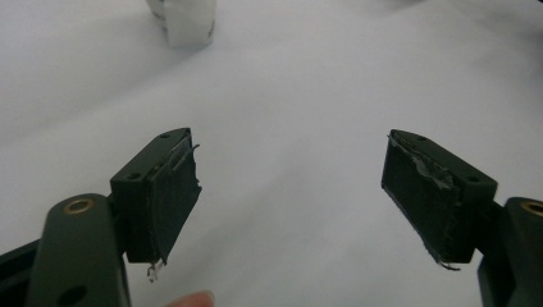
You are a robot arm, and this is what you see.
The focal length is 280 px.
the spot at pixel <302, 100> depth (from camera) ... 0.207m
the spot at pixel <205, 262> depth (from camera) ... 0.135m
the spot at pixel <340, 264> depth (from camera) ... 0.146m
